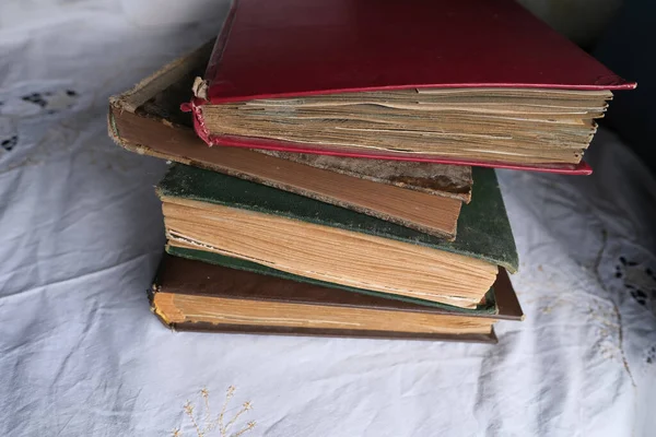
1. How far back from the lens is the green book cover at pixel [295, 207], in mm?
Roughly 286 mm.
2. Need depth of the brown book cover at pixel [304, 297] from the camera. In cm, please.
Roughly 30.5 cm.
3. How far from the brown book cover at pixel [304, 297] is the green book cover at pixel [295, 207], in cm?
Roughly 3.8 cm.
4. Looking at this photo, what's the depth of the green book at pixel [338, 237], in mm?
Roughly 293 mm.
